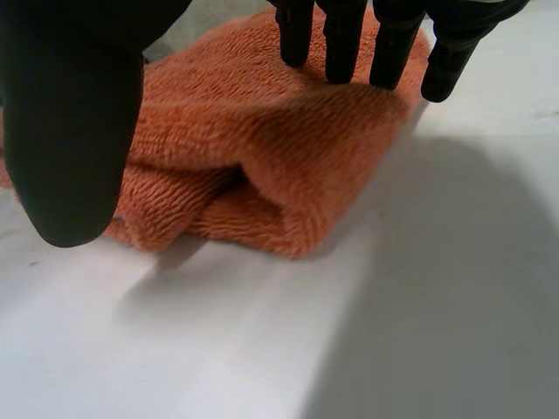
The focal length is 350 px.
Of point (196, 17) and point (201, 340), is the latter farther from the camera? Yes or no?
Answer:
no
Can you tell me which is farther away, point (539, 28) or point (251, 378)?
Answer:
point (539, 28)
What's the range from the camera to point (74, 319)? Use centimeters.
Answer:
17.7cm
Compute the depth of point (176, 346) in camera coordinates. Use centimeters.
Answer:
15.1cm
